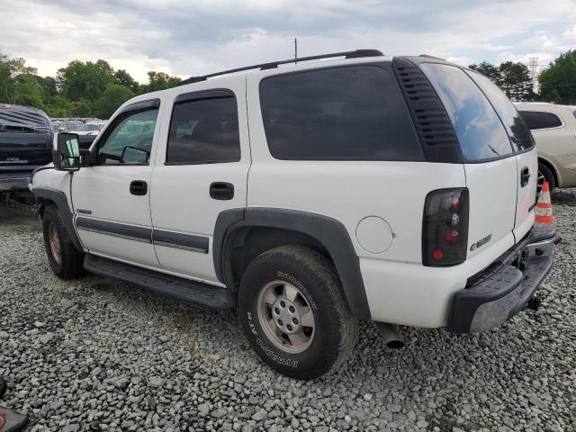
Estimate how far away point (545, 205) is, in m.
3.732
